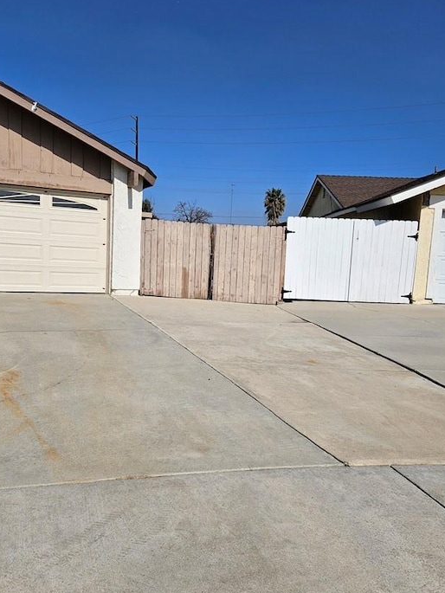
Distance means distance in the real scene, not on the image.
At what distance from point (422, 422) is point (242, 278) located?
7.72 metres

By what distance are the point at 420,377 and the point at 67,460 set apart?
439cm

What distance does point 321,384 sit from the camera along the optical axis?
17.9 feet

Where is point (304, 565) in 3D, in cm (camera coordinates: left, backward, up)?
(-39, -236, -127)

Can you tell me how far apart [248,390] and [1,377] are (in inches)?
96.1

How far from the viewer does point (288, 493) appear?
304 centimetres

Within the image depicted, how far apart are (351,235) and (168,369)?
8009 millimetres

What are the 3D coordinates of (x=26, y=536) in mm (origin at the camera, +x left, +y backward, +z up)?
(963, -2440, -1178)

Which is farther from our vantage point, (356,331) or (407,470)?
(356,331)

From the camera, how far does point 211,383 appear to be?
5.19 meters

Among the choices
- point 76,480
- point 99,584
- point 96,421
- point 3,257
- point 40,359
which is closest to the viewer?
point 99,584

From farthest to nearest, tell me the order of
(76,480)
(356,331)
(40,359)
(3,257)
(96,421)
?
(3,257)
(356,331)
(40,359)
(96,421)
(76,480)

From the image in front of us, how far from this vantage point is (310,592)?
2181mm

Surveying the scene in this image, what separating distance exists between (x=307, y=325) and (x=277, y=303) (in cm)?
281

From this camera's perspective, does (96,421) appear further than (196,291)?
No

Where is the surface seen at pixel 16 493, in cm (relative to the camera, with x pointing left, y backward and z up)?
(118, -284, -112)

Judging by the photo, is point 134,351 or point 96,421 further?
point 134,351

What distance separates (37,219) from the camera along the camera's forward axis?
11.0 m

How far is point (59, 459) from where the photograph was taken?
329 centimetres

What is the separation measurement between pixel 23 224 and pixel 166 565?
9912 mm

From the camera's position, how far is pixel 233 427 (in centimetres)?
404

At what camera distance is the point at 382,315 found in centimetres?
1070

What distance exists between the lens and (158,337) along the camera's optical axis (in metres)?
7.21
